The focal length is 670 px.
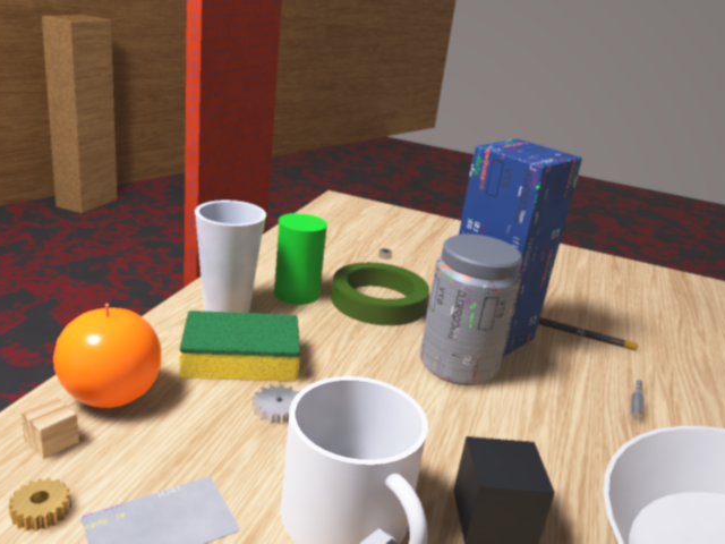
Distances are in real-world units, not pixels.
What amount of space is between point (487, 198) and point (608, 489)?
11.02 inches

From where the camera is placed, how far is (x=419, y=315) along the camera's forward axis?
2.334 feet

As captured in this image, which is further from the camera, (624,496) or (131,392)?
(131,392)

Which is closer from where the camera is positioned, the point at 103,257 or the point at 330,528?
the point at 330,528

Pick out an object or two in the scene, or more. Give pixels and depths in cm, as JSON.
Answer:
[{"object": "jar", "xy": [470, 308], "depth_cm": 57.1}, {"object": "gear", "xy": [274, 404], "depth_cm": 53.6}, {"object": "cube", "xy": [502, 492], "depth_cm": 42.1}, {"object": "cup", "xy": [229, 253], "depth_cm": 62.9}]

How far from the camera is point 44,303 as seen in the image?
2.240 m

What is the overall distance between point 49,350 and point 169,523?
1.772 meters

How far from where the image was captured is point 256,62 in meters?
1.684

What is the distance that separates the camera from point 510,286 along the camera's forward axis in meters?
0.569

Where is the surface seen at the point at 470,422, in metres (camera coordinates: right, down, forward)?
(0.091, 0.126, 0.560)

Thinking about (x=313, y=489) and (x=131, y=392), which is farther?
(x=131, y=392)

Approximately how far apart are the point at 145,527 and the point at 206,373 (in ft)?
0.541

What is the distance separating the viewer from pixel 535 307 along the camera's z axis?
0.675 metres

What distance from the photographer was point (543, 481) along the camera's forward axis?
0.431 meters

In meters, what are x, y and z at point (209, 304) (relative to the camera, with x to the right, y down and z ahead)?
(-0.153, 0.032, 0.664)

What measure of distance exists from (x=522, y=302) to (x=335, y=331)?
186 mm

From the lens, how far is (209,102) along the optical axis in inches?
59.75

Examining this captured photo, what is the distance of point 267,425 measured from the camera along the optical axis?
524 mm
